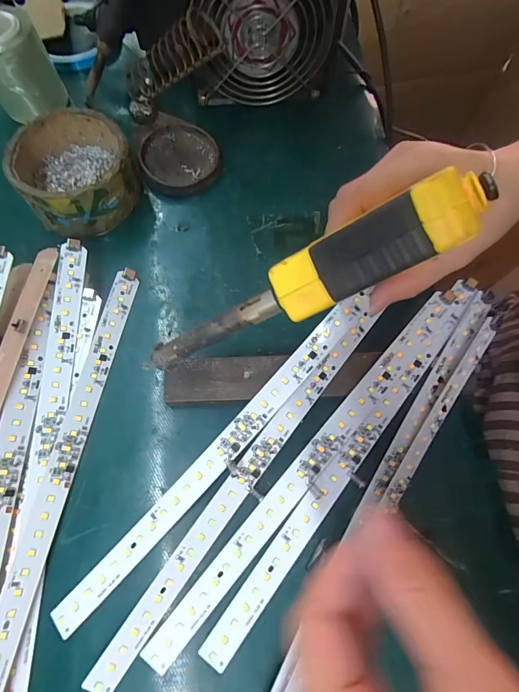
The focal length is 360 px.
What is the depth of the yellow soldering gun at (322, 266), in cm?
17.4
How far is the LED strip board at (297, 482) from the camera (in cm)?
22.9
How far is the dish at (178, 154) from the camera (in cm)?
31.0
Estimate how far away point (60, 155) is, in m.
0.263
